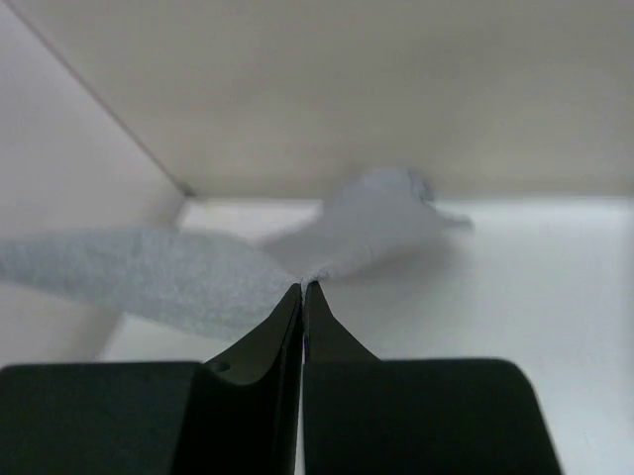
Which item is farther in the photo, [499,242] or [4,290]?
[4,290]

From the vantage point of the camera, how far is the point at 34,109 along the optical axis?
690 mm

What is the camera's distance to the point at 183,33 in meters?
0.536

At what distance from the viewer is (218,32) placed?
0.515 m

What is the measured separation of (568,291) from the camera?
528mm

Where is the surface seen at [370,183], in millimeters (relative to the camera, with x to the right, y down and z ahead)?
(95, -104, 707)

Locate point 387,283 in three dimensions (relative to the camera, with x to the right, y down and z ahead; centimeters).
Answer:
(11.3, 7.0, 63.9)

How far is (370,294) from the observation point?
0.638 meters

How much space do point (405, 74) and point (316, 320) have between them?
459 millimetres

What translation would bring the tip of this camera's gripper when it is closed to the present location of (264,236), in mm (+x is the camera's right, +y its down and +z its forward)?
(-106, -30, 656)

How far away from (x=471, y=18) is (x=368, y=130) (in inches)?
8.57

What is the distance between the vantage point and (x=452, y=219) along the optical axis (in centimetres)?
65.6

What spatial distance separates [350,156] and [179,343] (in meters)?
0.464

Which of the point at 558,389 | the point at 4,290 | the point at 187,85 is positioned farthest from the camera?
the point at 4,290

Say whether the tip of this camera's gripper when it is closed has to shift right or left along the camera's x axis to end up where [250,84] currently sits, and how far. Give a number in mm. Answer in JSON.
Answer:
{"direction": "left", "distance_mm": 98}

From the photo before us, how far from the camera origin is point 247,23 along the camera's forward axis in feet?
1.604

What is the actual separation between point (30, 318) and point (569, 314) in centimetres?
89.6

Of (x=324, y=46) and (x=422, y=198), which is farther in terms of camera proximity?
(x=422, y=198)

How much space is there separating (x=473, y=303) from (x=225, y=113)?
1.644 feet

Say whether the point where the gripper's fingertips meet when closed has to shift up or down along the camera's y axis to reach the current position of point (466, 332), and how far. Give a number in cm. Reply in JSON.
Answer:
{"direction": "down", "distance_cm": 11.1}

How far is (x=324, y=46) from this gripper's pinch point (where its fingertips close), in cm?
42.7

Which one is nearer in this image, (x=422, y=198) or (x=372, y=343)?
(x=372, y=343)

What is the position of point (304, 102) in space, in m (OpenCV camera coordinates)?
(-0.021, -0.208, 0.582)

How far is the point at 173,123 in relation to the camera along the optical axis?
0.731 m

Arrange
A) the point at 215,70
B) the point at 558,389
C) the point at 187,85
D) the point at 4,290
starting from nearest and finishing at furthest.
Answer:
the point at 558,389 → the point at 215,70 → the point at 187,85 → the point at 4,290

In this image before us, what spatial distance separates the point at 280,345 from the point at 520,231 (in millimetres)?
611

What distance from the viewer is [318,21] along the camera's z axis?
458mm
